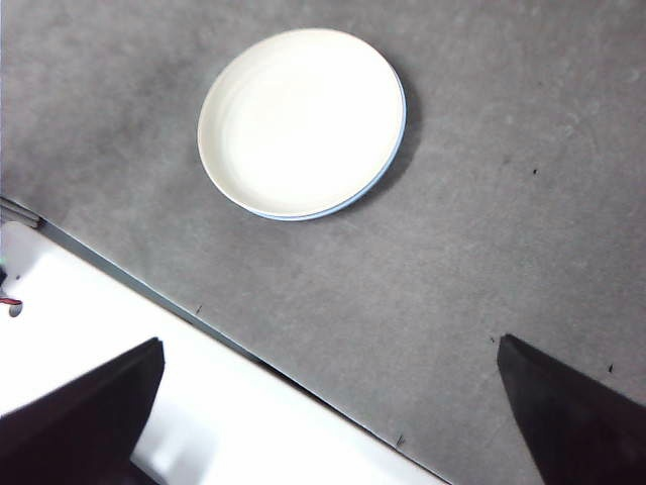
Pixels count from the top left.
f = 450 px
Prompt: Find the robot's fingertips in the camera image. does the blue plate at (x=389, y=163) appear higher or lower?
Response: The blue plate at (x=389, y=163) is higher in the camera image.

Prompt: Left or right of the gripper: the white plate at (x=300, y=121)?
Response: Left.

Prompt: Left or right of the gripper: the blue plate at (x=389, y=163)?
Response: Right.

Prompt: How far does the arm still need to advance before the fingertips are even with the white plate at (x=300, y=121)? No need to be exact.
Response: 0.37 m from the fingertips.

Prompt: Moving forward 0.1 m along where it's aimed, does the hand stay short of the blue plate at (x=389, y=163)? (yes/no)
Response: Yes

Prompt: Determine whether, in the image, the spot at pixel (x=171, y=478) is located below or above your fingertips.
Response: In the image, the spot at pixel (x=171, y=478) is below the fingertips.

